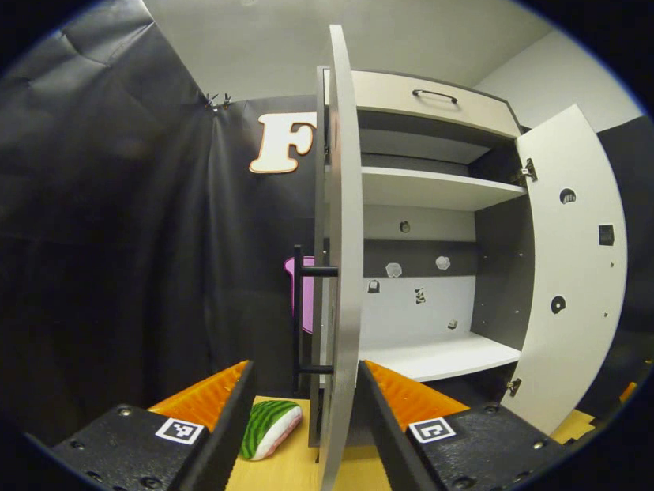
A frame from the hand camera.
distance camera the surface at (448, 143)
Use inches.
23.1in
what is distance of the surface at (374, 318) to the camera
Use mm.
706mm
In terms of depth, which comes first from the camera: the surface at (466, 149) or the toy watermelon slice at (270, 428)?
The toy watermelon slice at (270, 428)
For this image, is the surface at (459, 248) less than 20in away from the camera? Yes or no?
No
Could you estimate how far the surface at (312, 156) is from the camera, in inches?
34.3in
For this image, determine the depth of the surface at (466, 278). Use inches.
28.3in
